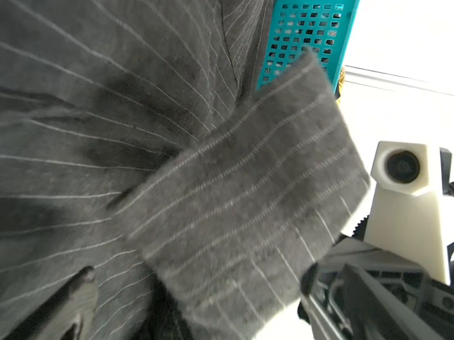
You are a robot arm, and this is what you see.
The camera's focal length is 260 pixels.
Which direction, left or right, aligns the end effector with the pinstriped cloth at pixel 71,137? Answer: Left.
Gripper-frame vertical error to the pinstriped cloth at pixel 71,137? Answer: Up: 5.0 cm.
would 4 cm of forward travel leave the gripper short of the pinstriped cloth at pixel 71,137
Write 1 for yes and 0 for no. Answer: 0
